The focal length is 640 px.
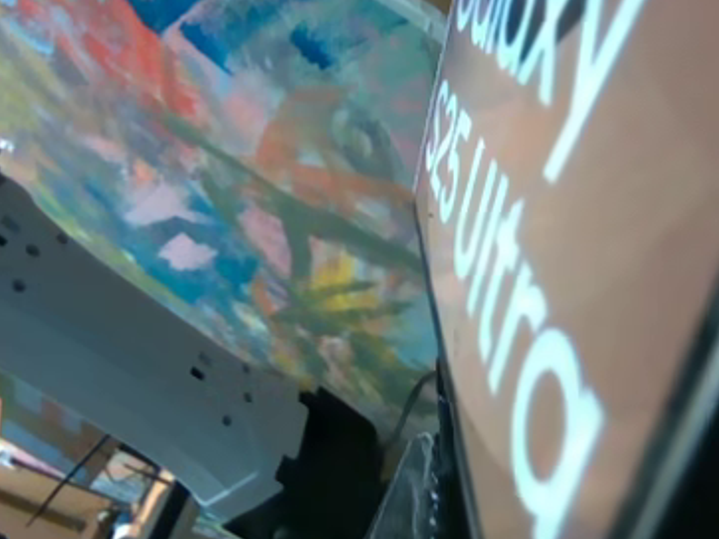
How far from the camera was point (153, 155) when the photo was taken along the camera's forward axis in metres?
1.14

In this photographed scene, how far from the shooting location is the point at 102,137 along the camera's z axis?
1143mm

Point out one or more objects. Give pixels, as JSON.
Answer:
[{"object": "glass", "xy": [654, 193]}]

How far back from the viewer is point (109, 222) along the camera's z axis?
133.3 cm

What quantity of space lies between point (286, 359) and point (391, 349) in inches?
11.62

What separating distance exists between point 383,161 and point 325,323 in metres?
0.51

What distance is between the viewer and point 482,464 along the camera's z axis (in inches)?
2.98

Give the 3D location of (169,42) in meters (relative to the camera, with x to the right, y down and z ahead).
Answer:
(-0.264, -0.321, 0.940)

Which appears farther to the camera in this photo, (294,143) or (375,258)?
(375,258)

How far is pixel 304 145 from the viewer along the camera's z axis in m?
1.01

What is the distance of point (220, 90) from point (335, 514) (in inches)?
29.74

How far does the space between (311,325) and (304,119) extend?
56.2cm

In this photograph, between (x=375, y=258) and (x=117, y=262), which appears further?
(x=117, y=262)

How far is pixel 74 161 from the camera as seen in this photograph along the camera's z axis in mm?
1215

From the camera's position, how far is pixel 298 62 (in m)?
0.89

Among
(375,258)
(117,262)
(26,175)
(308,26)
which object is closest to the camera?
(308,26)

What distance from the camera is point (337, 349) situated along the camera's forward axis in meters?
1.46

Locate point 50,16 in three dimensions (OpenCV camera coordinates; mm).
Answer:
(-438, -364, 974)
